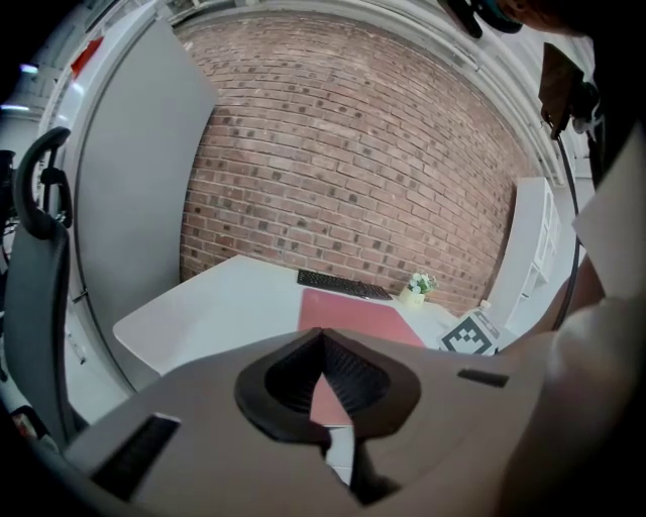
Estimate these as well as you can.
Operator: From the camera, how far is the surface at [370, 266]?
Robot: About 759 millimeters from the camera.
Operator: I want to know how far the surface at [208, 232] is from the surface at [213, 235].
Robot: Just about 33 millimeters.
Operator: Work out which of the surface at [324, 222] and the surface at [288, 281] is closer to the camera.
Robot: The surface at [288, 281] is nearer.
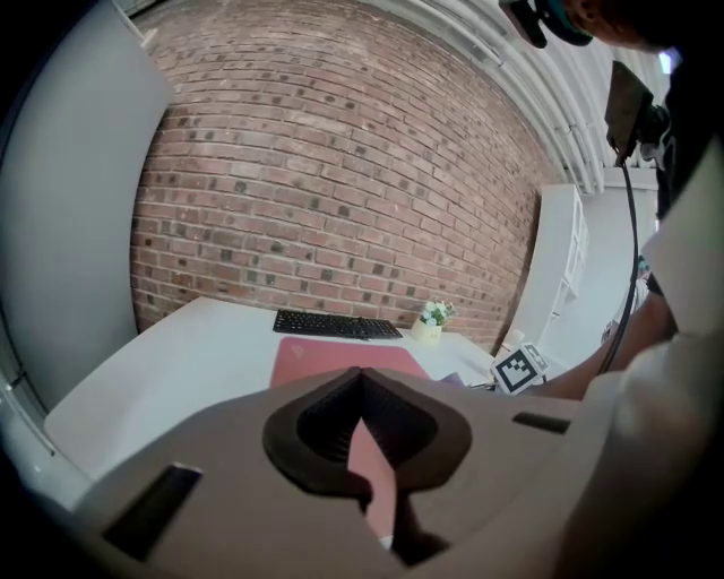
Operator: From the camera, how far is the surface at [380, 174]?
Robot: About 565 millimeters from the camera.
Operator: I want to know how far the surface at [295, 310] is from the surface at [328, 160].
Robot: Just about 554 millimeters.
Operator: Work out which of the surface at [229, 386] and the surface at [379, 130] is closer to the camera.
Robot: The surface at [229, 386] is nearer.
